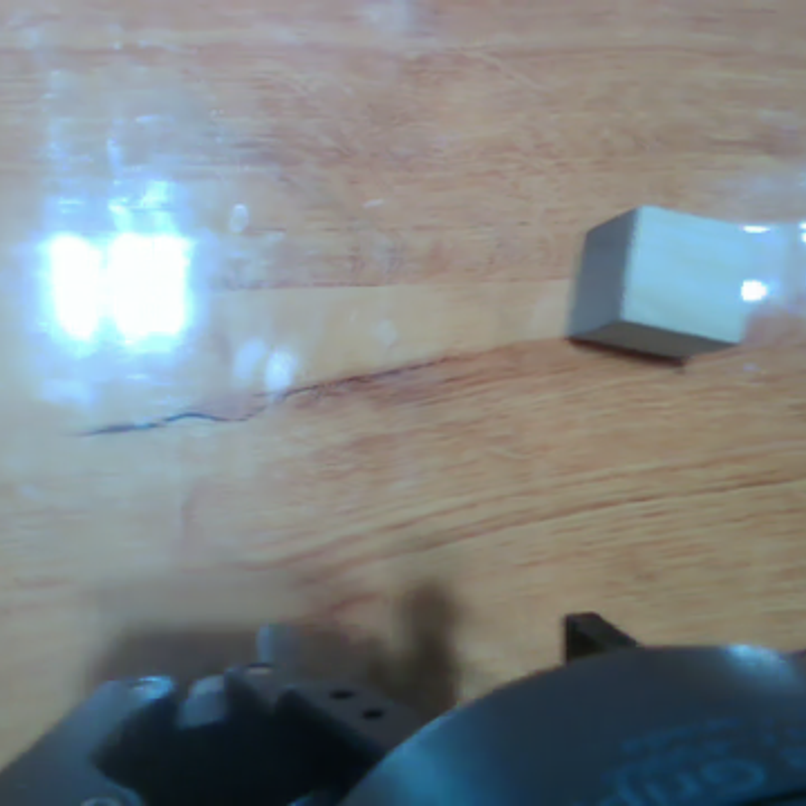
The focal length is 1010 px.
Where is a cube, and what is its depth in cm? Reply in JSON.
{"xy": [668, 260], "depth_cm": 39.9}
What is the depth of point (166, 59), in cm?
42.6
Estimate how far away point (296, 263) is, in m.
0.431
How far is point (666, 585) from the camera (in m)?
0.451
